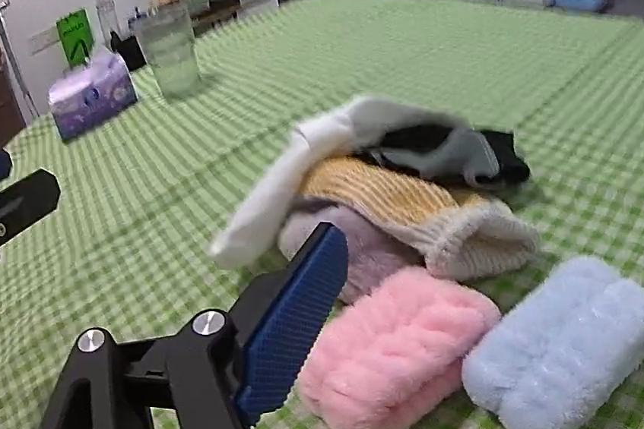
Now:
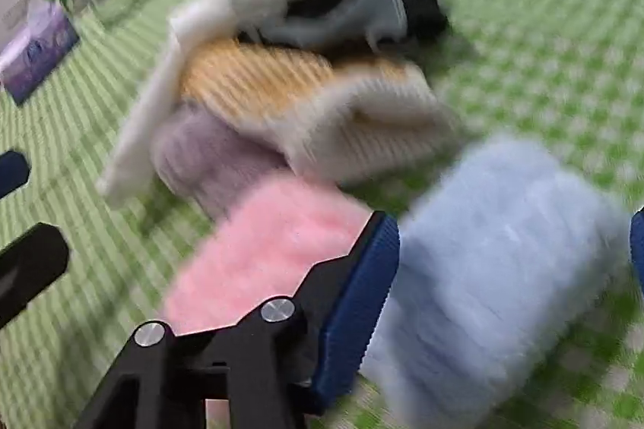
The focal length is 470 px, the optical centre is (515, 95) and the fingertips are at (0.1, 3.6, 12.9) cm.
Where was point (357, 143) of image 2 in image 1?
[467, 253]
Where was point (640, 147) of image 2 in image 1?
out of view
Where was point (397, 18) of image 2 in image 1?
[490, 161]
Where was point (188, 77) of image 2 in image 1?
[314, 177]
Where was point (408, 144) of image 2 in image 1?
[503, 257]
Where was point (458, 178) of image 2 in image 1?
[555, 278]
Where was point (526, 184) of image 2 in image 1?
[603, 285]
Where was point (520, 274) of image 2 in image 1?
[604, 337]
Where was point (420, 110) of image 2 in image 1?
[517, 234]
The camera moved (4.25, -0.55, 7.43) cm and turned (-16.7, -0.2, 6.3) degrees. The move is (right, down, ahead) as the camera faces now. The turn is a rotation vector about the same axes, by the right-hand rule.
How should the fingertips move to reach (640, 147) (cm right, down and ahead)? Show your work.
In image 1: out of view, so can't triangulate
Depth: about 17.7 cm
Right of the camera = (x - centre x) * depth / focal length = (640 - 515) * 17.7 / 470 = 4.7 cm
Down from the camera = (y - centre y) * depth / focal length = (147 - 95) * 17.7 / 470 = 2.0 cm
From the fingertips = (right, down, depth) - fingertips = (4.7, 2.0, 17.7) - (0.1, 3.6, 12.9) = (4.6, -1.6, 4.8) cm
Would the fingertips close on that exact spot? no
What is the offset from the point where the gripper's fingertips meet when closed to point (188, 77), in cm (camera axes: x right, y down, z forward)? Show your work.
In image 1: (314, 177)
Lens distortion: too large to triangulate
Depth: about 18.1 cm
Right of the camera: about -15.3 cm
Down from the camera: about -0.9 cm
From the fingertips = (right, down, depth) - fingertips = (-15.3, -0.9, 18.1) - (0.1, 3.6, 12.9) = (-15.4, -4.5, 5.2) cm
Would the fingertips close on that exact spot? no
